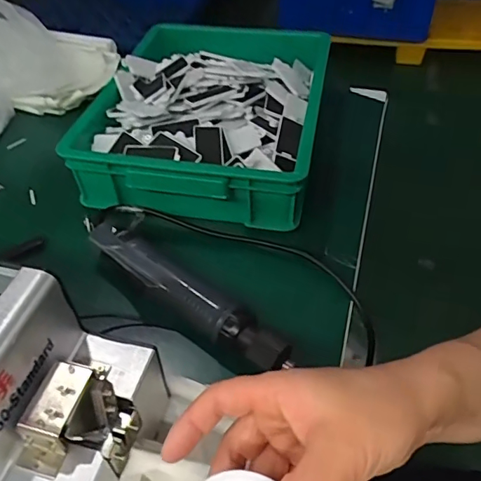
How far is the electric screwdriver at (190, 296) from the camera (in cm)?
43.7
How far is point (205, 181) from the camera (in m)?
0.572
